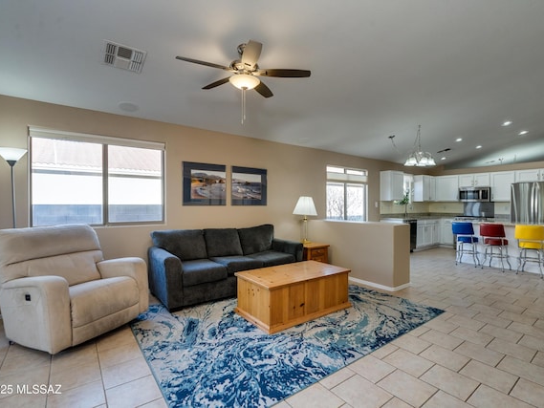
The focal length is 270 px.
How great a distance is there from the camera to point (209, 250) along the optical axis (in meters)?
4.17

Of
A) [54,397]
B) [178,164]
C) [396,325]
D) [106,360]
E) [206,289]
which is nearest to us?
[54,397]

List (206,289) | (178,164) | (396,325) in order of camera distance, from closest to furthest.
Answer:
(396,325), (206,289), (178,164)

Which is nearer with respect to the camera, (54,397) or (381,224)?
(54,397)

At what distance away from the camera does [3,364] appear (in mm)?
2302

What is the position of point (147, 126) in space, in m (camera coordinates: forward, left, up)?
(4.04, 1.83, 1.15)

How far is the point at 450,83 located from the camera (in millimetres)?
3683

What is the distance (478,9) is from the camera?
2357mm

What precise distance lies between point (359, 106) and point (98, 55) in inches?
135

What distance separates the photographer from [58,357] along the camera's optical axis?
2.39m

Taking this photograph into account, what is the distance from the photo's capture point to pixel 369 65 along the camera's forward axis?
10.3 ft

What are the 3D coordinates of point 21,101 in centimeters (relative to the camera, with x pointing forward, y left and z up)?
(330, 296, 121)

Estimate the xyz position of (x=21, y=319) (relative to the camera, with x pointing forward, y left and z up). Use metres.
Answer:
(2.44, 2.18, -1.01)

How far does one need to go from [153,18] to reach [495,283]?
5879 mm

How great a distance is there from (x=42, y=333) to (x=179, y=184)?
8.02 feet

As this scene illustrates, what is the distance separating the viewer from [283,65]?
120 inches

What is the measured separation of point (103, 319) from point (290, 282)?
184 centimetres

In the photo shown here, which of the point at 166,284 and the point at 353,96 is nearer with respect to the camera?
the point at 166,284

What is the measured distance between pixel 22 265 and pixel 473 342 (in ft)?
14.4

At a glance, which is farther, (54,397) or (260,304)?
(260,304)

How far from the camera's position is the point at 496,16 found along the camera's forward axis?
8.13 ft

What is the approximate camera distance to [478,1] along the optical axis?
89.5 inches

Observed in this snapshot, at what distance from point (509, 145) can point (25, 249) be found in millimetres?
10220
